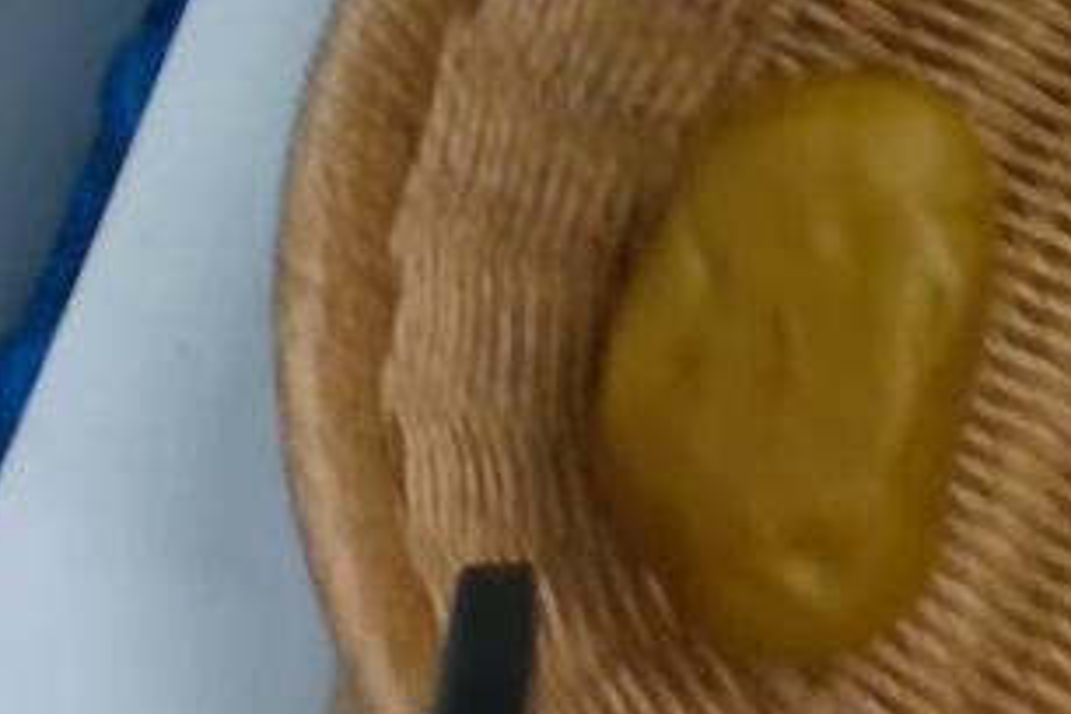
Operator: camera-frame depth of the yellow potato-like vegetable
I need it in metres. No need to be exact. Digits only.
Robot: 0.32
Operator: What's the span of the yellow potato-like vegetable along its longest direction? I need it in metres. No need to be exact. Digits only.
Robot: 0.09
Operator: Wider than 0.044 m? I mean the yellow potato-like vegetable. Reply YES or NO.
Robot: YES
